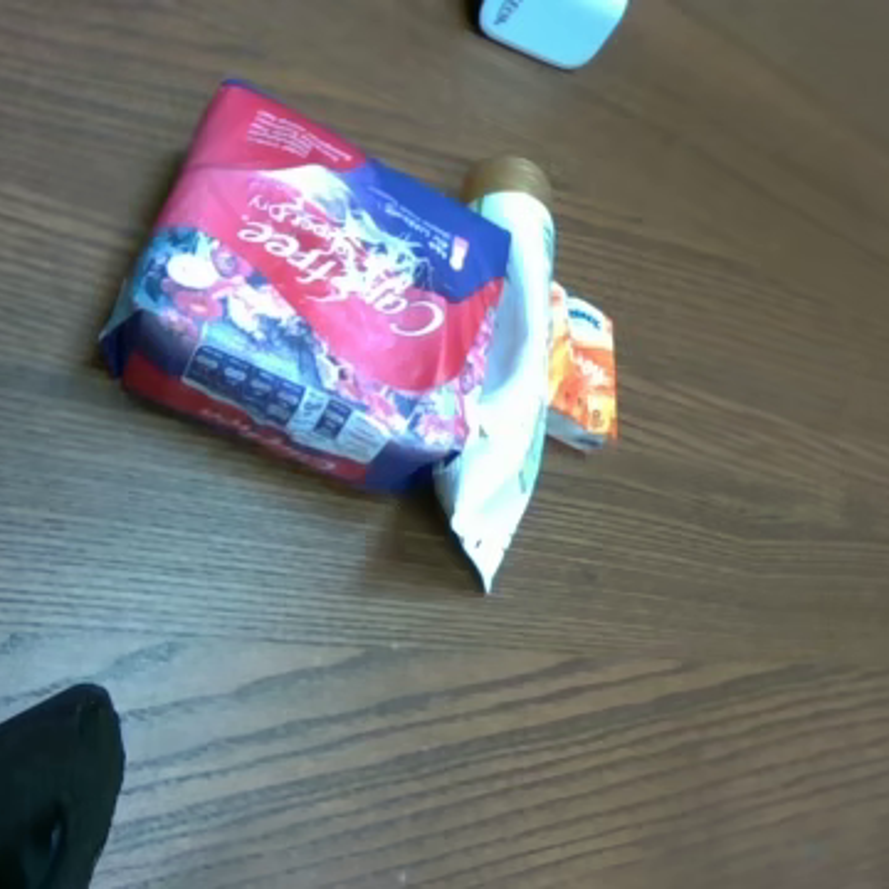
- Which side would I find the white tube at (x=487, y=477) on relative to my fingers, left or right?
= left
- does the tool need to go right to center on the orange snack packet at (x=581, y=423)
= yes
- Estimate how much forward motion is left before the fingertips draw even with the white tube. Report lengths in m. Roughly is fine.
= 0.22
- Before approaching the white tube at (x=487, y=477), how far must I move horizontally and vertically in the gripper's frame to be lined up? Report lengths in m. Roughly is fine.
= left 0.02, down 0.08
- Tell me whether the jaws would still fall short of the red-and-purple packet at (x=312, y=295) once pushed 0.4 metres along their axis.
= no
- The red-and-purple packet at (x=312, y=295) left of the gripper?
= yes
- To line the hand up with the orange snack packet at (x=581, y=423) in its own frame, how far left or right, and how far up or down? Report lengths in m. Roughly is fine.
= right 0.03, down 0.09
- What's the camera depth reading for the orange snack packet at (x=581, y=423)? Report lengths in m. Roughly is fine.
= 0.39
